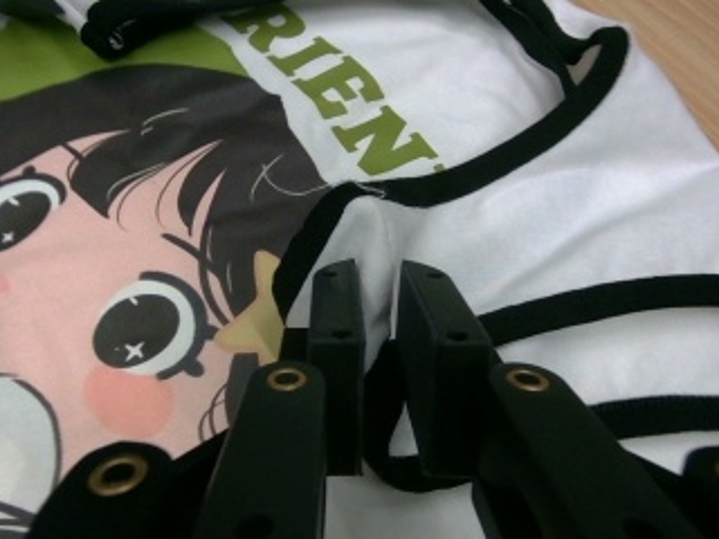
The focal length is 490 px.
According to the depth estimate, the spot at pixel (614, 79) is 181 mm from the camera.
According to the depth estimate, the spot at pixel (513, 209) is 139 mm from the camera.
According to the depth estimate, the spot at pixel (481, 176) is 145 mm from the camera.
